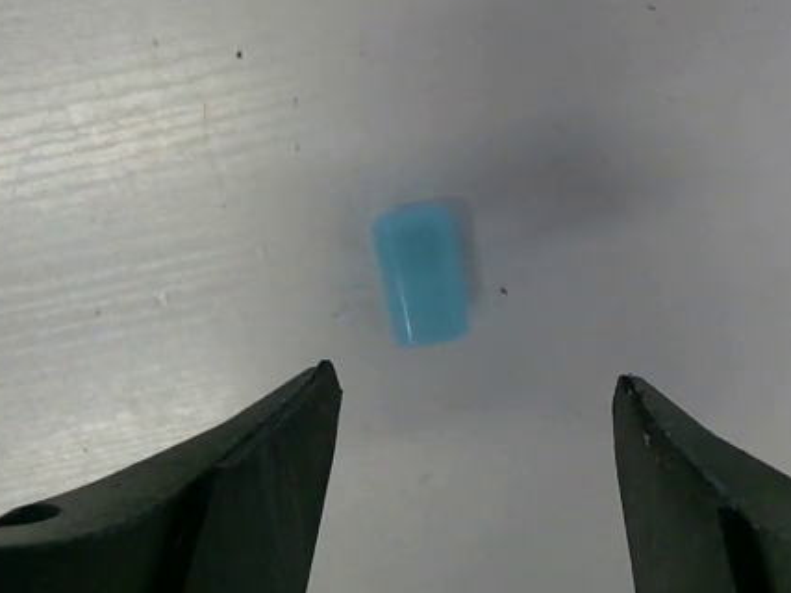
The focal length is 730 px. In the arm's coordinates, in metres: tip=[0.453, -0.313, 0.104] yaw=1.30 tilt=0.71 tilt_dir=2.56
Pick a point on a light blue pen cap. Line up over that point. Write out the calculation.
Light blue pen cap: pixel (419, 249)
Where the gripper would land: (427, 310)
Offset right in the image: about -0.002 m
Offset up in the image: about 0.018 m
Image right, in the arm's axes = (cos(yaw), sin(yaw)) = (cos(1.30), sin(1.30)) = (0.267, 0.964)
Image up, in the arm's axes = (-sin(yaw), cos(yaw)) = (-0.964, 0.267)
Move = offset right * image right + offset up * image up = -0.002 * (0.267, 0.964) + 0.018 * (-0.964, 0.267) = (-0.018, 0.003) m
Goal = tip + move = (0.453, -0.313) + (-0.018, 0.003) = (0.435, -0.310) m
Distance to move = sqrt((-0.018)^2 + 0.003^2) = 0.018 m
Lined up to begin with (within 0.02 m)? 0.018 < 0.02, so yes
